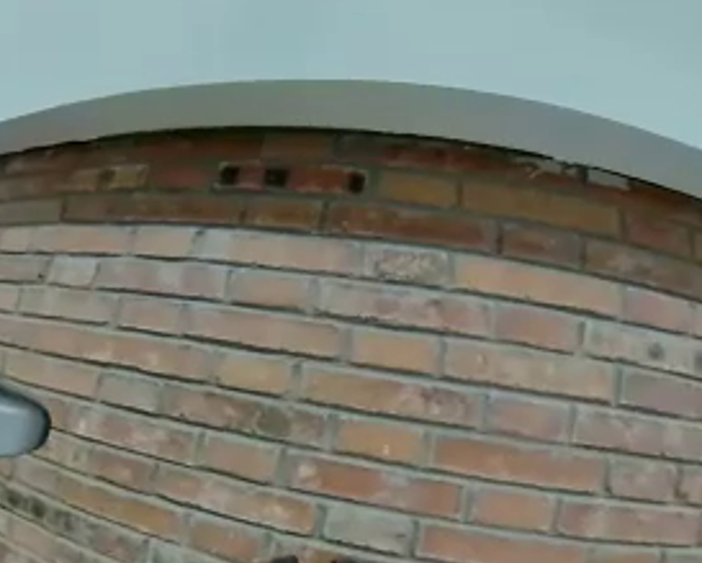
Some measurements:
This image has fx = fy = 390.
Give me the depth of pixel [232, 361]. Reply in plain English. 0.513 meters from the camera.
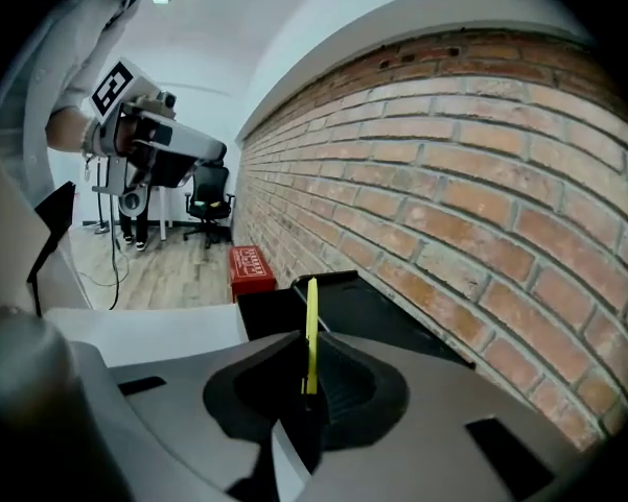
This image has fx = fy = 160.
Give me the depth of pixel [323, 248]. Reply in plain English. 0.474 meters from the camera.
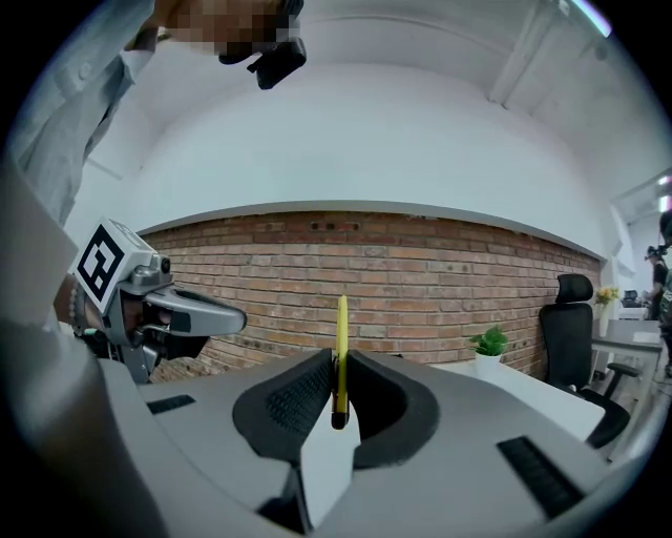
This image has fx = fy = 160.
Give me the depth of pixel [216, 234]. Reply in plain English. 0.816 meters from the camera.
